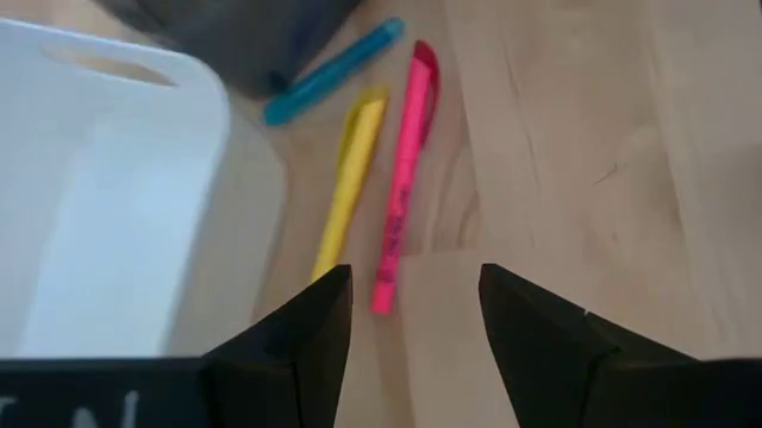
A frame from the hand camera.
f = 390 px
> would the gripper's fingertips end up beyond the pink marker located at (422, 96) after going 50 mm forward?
no
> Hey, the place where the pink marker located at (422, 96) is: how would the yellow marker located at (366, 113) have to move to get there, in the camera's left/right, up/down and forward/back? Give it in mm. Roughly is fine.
right 28 mm, up 8 mm, back 1 mm
